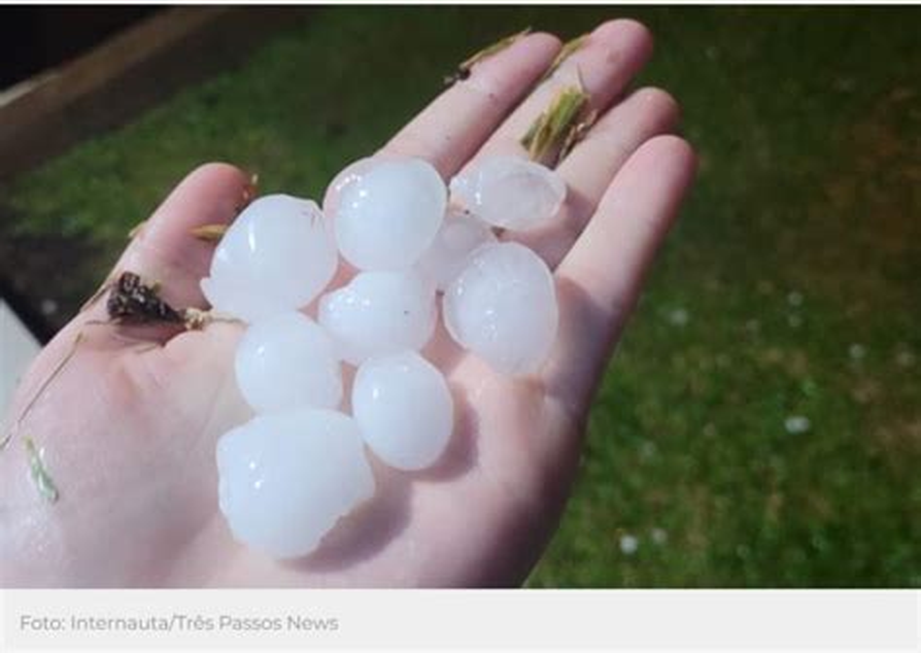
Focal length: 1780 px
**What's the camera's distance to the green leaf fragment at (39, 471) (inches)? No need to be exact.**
Roughly 17 in from the viewpoint.

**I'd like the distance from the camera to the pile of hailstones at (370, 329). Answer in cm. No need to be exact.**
It's roughly 43 cm from the lens.

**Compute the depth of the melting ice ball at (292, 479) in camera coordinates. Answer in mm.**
I'd say 409 mm.

